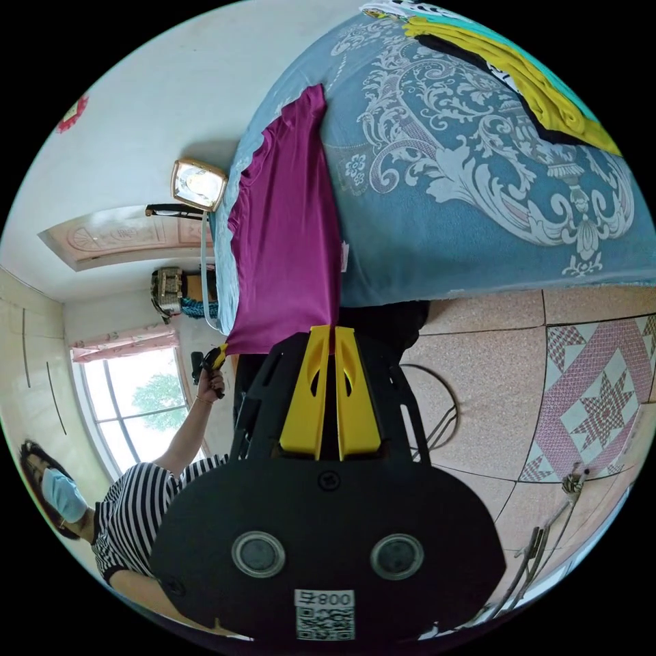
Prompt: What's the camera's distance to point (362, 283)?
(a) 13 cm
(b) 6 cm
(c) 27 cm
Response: (c) 27 cm

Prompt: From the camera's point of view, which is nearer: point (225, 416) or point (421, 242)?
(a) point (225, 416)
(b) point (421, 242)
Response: (b) point (421, 242)

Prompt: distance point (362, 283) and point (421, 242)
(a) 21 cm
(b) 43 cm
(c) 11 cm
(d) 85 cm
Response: (c) 11 cm

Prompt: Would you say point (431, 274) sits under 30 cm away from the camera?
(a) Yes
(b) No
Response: (a) Yes

